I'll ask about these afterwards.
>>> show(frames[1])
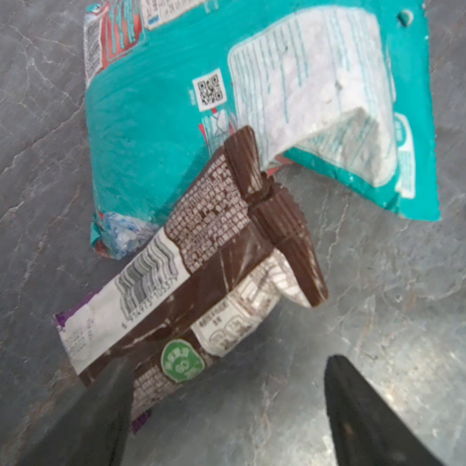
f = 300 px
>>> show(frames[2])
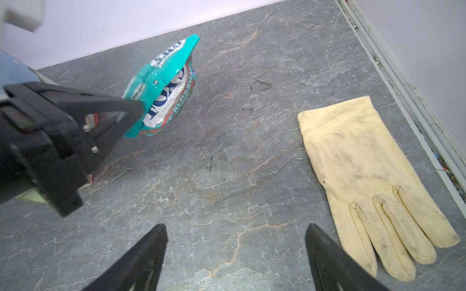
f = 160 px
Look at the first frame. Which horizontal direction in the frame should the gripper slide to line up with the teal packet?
Left
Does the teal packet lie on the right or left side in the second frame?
Left
